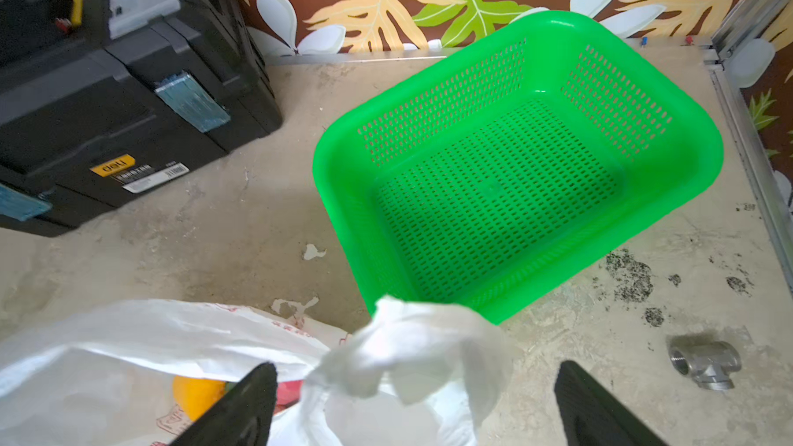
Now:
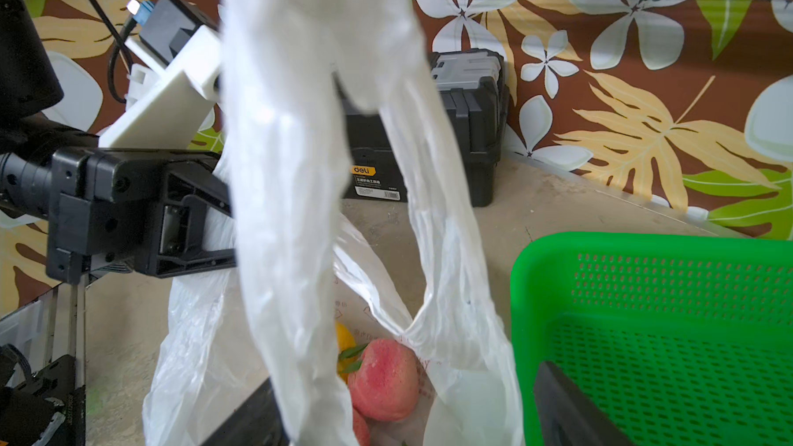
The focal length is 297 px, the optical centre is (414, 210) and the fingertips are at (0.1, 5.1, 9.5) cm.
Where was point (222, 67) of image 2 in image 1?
out of view
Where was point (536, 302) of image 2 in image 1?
[350, 187]
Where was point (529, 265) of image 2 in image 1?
[326, 164]
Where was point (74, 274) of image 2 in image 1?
out of view
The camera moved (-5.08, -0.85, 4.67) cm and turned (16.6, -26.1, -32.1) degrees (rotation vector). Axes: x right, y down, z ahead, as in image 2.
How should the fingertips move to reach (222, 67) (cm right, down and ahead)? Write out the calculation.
In image 1: out of view, so can't triangulate
Depth by eye ≈ 16.2 cm
Right of the camera ≈ -10.5 cm
Down from the camera ≈ -7.3 cm
From the fingertips = (right, down, depth) - fingertips = (-10.5, -7.3, 16.2) - (0.1, 5.1, 9.5) = (-10.6, -12.4, 6.7) cm
If I closed now, would that point be between the fingertips? no
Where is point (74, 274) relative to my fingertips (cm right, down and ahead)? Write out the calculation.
In image 1: out of view, so can't triangulate
Depth by eye ≈ 14.7 cm
Right of the camera ≈ -16.9 cm
Down from the camera ≈ 3.0 cm
From the fingertips = (right, down, depth) - fingertips = (-16.9, 3.0, 14.7) - (0.1, 5.1, 9.5) = (-17.0, -2.1, 5.2) cm
If I closed now, would that point be between the fingertips? no
